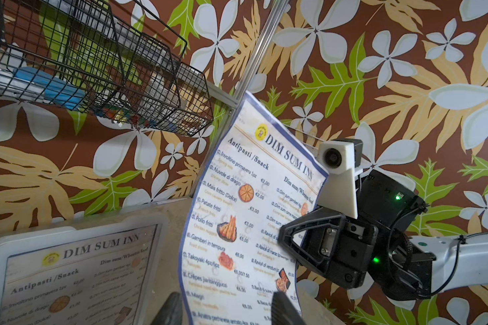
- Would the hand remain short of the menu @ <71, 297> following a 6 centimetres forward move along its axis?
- yes
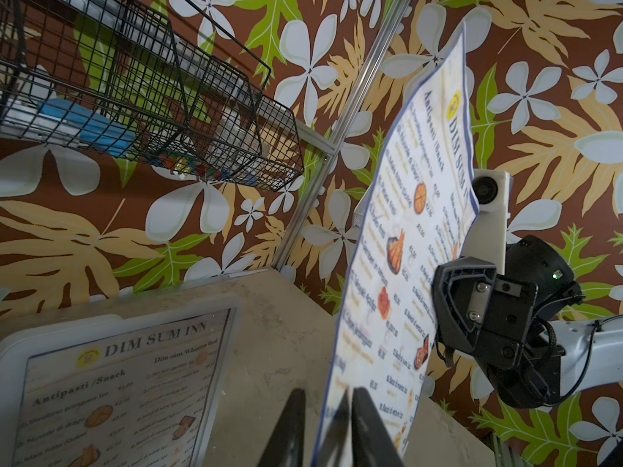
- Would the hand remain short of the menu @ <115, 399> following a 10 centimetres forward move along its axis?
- no
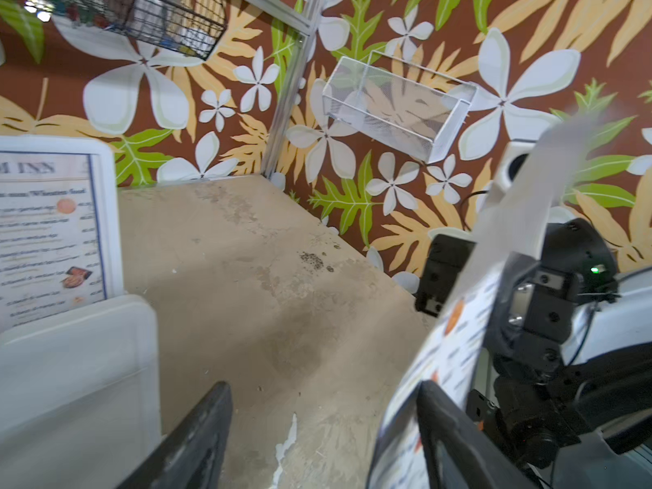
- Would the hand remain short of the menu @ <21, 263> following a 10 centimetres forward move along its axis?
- yes
